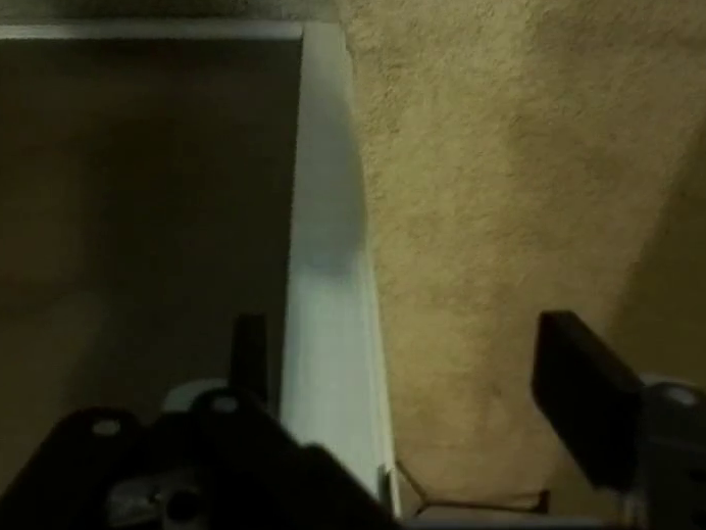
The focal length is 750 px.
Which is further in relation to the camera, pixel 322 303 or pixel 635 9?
pixel 635 9

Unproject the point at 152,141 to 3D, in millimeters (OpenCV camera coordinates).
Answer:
(-221, -136, 804)

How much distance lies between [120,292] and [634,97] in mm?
1000

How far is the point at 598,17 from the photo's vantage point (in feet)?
3.944

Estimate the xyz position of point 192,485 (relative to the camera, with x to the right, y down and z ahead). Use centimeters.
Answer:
(-2.5, 3.4, 11.3)

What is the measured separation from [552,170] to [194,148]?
0.764m

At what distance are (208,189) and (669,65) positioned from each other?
2.847 feet

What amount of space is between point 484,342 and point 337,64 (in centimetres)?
77.3

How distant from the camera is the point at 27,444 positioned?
439 mm

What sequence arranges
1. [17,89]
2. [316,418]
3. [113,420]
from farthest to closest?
[17,89] > [316,418] > [113,420]

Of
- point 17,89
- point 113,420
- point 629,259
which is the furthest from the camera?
point 629,259

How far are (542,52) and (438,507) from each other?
115.4 centimetres

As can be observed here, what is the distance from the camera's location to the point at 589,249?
1.463 m

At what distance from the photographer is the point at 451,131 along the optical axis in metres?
1.302

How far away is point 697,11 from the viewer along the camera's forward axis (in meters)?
1.208

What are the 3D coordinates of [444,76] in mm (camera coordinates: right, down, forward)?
(145, -307, 1241)

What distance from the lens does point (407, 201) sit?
1.379m

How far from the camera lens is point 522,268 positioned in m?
1.485

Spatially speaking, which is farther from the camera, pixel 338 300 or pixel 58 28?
pixel 58 28

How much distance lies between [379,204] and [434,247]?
5.75 inches

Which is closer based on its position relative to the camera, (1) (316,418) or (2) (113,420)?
(2) (113,420)

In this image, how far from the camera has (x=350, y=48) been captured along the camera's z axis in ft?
3.941

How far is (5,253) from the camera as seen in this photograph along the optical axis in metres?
0.603
